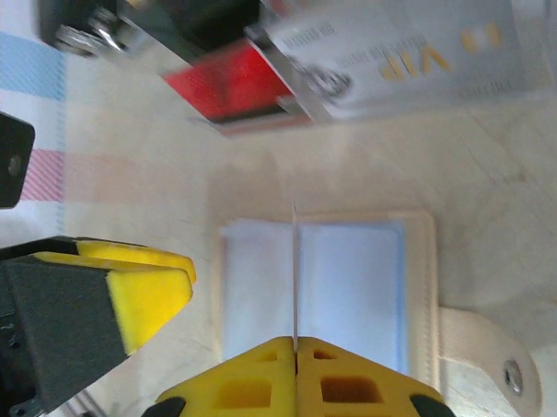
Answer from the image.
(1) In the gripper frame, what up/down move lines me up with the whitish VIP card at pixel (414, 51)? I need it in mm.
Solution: 71 mm up
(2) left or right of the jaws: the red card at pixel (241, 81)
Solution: Left
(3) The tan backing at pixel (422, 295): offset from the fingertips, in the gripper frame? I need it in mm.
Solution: 55 mm right, 24 mm down and 58 mm forward
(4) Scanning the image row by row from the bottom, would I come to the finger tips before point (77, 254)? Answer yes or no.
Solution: Yes
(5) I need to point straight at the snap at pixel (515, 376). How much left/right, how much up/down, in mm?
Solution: 82 mm right and 38 mm down
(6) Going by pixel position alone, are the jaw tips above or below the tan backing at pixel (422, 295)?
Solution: Below
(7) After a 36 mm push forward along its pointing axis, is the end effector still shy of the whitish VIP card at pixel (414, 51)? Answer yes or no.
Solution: Yes
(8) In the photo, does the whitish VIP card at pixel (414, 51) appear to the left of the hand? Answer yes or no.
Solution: No
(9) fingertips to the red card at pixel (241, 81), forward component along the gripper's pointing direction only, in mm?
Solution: 135 mm
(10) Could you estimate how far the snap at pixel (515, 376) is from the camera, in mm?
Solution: 134 mm
